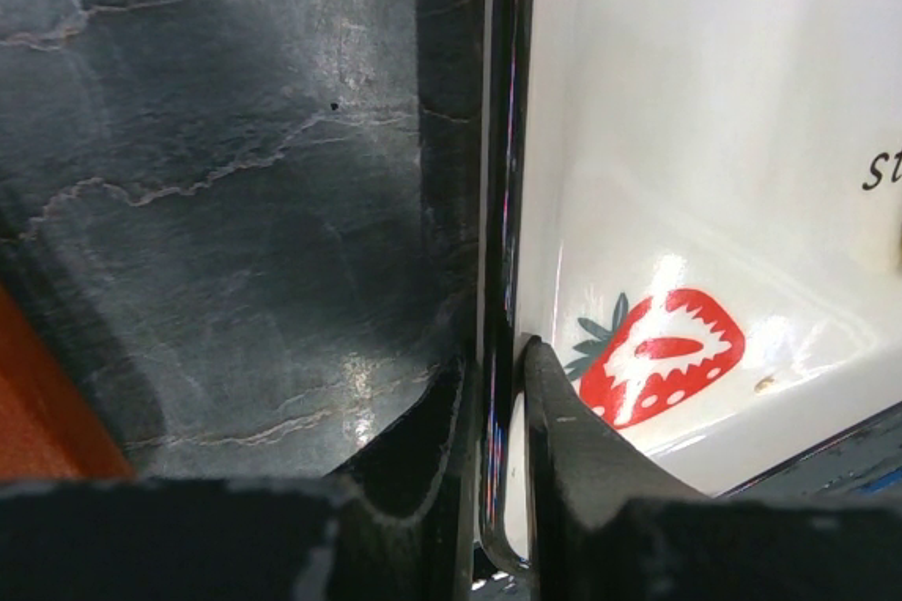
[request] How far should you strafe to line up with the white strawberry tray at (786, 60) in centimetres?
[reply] Right by 6.2 cm.
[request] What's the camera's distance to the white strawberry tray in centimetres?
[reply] 14.8 cm.
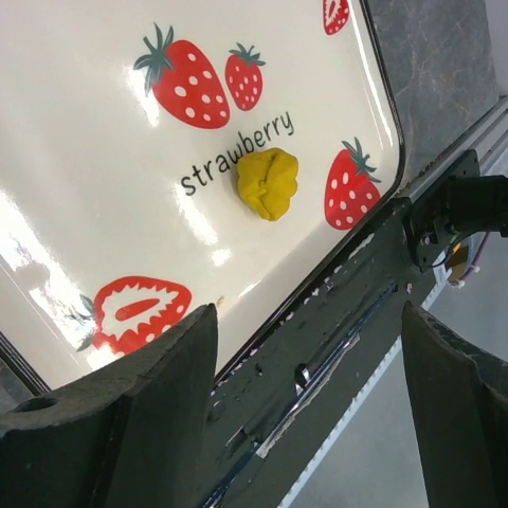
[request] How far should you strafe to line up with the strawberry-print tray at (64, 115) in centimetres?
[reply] Left by 11.6 cm.
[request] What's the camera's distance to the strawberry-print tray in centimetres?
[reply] 21.4 cm.
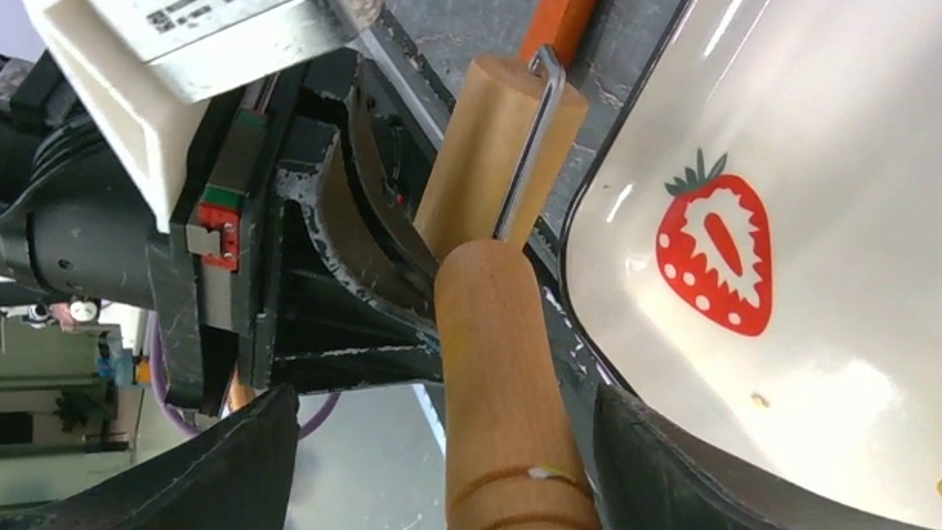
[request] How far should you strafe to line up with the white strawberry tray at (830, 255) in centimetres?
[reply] Right by 11.8 cm.
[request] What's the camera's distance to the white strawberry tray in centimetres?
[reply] 20.2 cm.
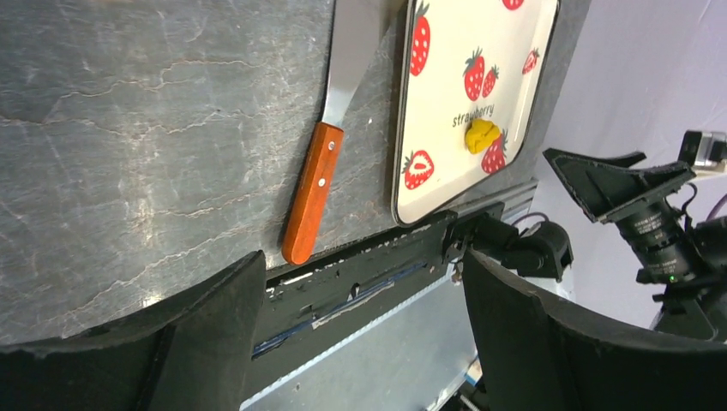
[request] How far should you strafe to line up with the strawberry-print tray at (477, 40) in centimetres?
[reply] Right by 12.5 cm.
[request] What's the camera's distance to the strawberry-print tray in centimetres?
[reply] 41.5 cm.
